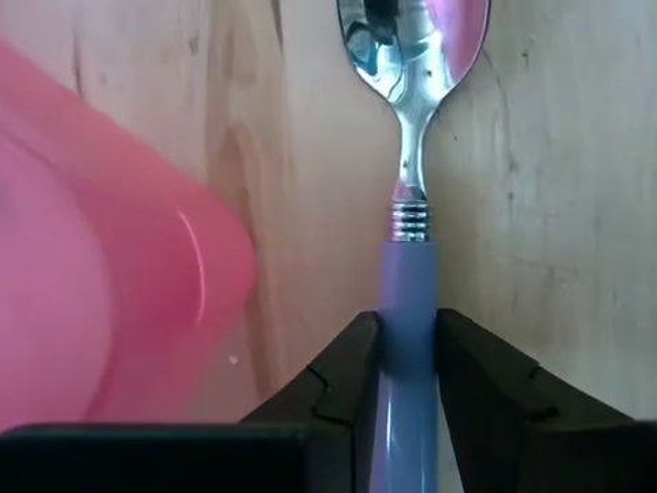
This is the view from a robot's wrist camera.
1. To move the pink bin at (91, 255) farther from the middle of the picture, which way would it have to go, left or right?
left
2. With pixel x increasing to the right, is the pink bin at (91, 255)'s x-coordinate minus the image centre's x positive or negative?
negative
